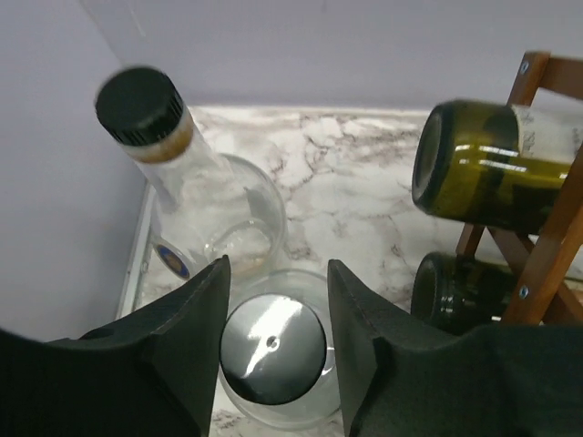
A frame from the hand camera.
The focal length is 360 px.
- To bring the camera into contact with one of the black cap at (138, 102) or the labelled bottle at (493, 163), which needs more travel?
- The labelled bottle.
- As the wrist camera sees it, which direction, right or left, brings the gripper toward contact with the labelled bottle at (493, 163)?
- Right.
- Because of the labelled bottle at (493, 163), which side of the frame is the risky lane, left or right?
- Right.
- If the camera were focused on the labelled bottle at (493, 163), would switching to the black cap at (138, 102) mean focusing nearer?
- Yes.
